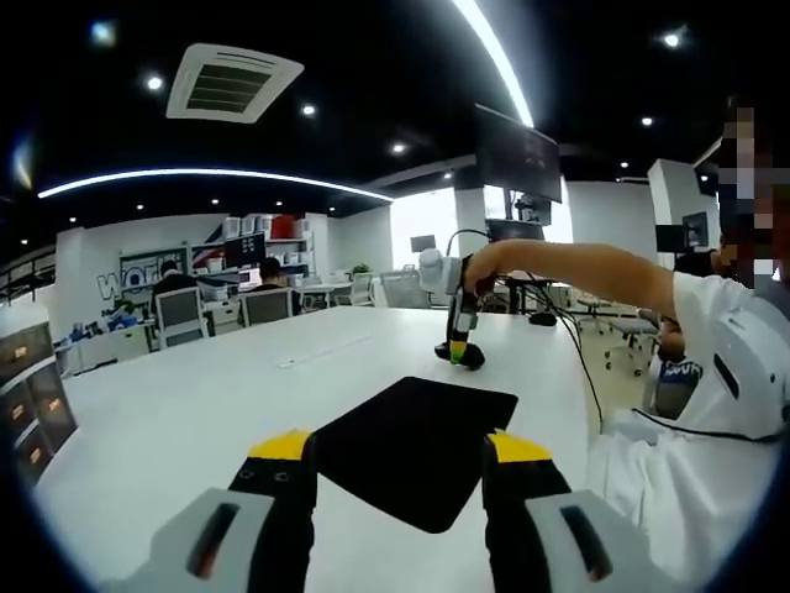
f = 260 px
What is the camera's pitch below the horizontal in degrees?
7°

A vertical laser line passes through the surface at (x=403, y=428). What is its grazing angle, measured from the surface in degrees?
90°

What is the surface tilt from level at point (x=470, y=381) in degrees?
0°

